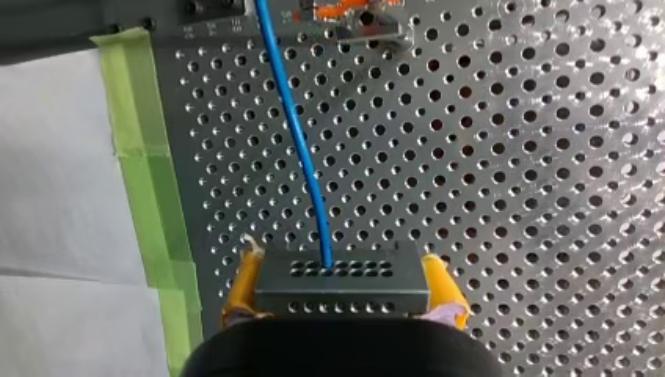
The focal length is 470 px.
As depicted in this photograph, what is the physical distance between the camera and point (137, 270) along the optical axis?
0.431m

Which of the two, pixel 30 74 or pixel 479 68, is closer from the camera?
pixel 479 68

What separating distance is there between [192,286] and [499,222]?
0.264m

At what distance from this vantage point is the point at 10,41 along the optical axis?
0.410 meters

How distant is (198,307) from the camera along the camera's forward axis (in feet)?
1.388

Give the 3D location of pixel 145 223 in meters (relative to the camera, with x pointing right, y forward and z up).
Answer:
(-0.166, 0.415, -0.019)

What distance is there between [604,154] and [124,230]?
38.4cm

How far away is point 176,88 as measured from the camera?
374 mm

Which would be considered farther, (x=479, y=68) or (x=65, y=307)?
(x=65, y=307)

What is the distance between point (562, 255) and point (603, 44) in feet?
0.467

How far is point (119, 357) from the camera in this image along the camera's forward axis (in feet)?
1.539

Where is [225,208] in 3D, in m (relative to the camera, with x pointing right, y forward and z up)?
(-0.091, 0.390, -0.005)

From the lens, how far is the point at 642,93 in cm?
29.5

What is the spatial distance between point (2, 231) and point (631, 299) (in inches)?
21.54

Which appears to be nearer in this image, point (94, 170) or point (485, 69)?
point (485, 69)

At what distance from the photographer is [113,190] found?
0.414 meters

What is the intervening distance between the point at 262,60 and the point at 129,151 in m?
0.143

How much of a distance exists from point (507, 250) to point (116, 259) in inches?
13.27

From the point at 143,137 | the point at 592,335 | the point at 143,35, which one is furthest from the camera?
the point at 143,137

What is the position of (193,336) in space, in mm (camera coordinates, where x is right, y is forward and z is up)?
(-129, 433, -123)

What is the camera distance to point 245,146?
372 millimetres

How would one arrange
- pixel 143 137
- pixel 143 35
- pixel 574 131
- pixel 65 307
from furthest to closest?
1. pixel 65 307
2. pixel 143 137
3. pixel 143 35
4. pixel 574 131

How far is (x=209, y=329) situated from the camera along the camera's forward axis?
0.427m
